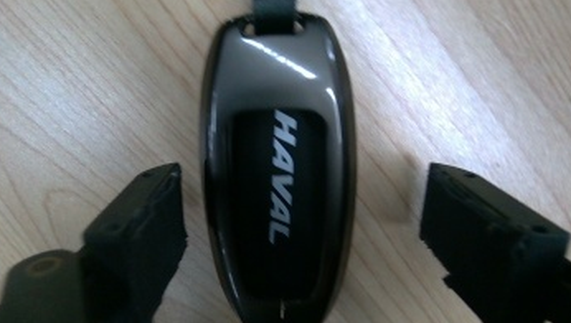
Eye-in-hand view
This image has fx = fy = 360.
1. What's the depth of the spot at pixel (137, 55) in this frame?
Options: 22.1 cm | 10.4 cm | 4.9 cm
10.4 cm
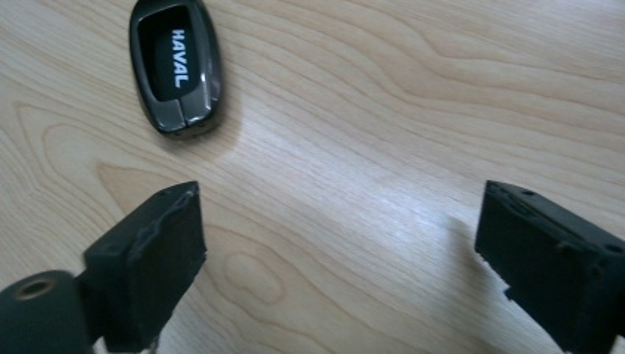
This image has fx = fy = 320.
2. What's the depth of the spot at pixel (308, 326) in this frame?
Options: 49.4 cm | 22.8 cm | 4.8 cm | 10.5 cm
10.5 cm
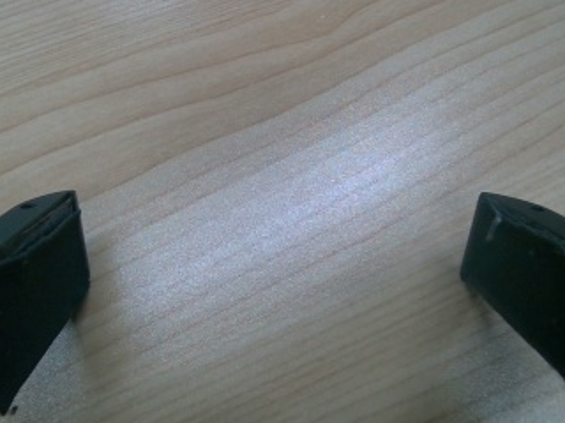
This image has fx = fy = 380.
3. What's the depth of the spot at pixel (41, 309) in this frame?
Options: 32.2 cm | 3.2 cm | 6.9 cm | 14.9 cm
6.9 cm
